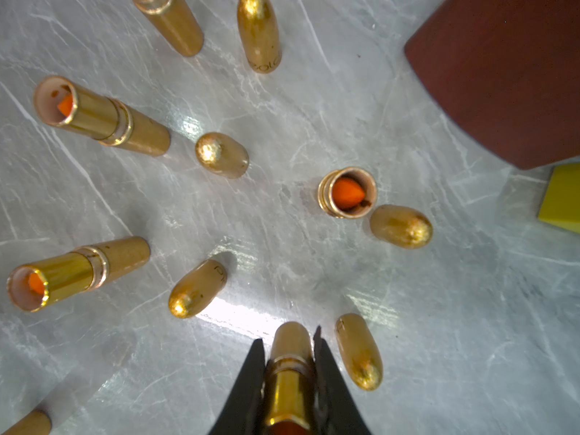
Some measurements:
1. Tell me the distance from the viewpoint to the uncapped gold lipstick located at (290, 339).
About 9.0 cm.
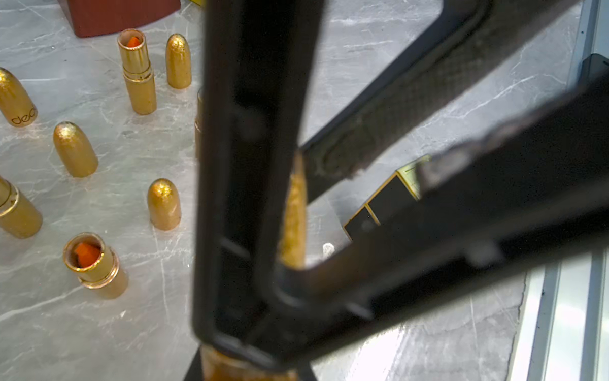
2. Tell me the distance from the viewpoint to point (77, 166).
About 19.2 cm.
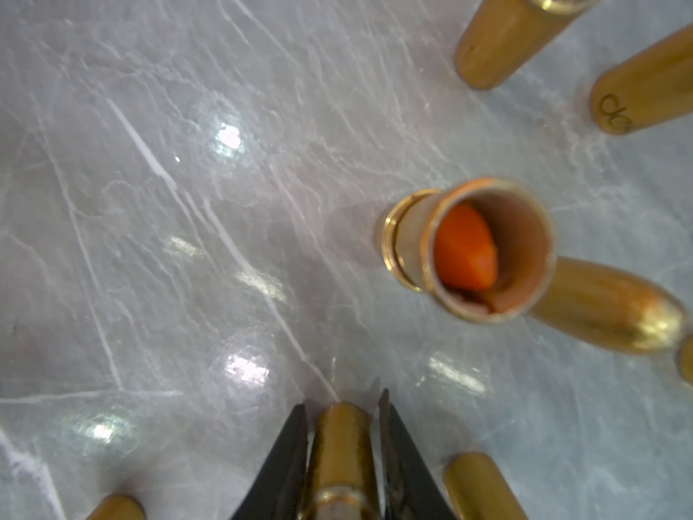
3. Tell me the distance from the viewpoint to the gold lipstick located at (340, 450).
About 7.7 cm.
